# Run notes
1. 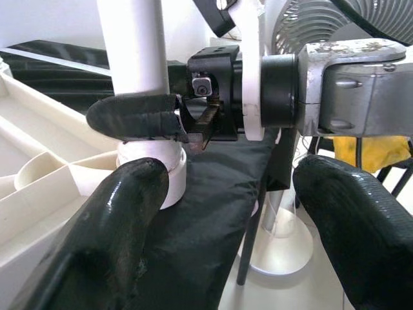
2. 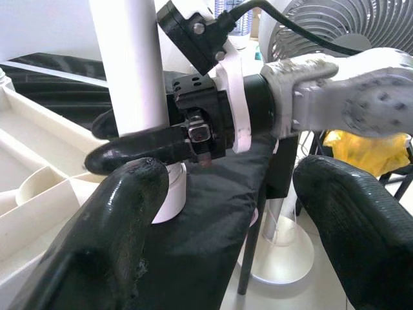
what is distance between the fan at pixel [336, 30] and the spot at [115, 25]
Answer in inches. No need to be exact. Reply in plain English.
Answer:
The segment joining the fan at pixel [336, 30] and the spot at [115, 25] has a length of 13 in.
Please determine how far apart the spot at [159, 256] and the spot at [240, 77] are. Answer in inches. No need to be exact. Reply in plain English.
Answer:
The 3D distance between the spot at [159, 256] and the spot at [240, 77] comes to 6 in.
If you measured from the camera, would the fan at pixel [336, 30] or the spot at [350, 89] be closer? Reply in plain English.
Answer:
When the fan at pixel [336, 30] and the spot at [350, 89] are compared by distance to the camera, the closer is the spot at [350, 89].
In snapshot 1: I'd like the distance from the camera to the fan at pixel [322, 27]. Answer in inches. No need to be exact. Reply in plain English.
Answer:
The fan at pixel [322, 27] is at a depth of 15 in.
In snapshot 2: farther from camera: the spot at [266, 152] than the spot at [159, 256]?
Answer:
Yep
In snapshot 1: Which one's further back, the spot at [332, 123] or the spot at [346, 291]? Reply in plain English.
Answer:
Of the pair the spot at [332, 123] and the spot at [346, 291], the one farther out is the spot at [332, 123].
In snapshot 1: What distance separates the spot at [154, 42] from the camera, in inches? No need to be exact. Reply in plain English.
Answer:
In camera coordinates, the spot at [154, 42] has a depth of 6 in.
